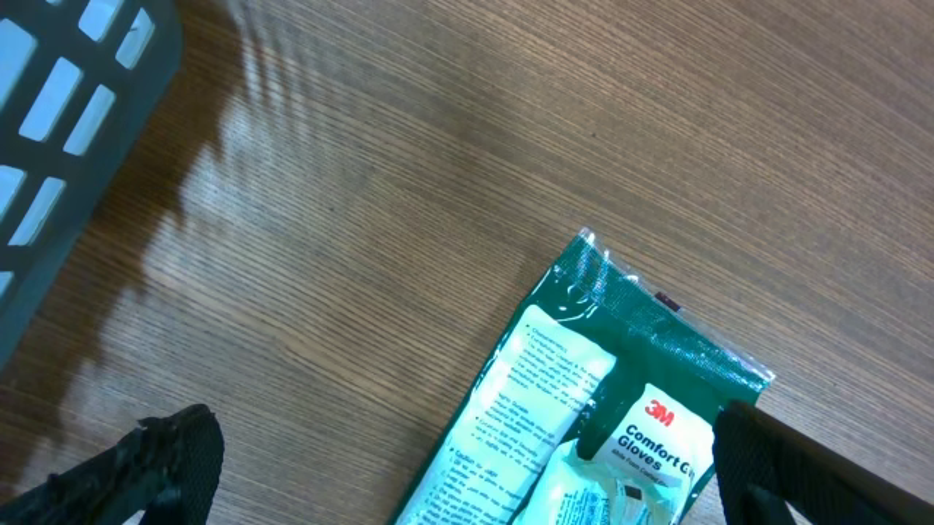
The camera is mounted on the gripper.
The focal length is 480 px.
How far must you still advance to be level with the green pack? 11.5 centimetres
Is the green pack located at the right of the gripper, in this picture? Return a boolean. true
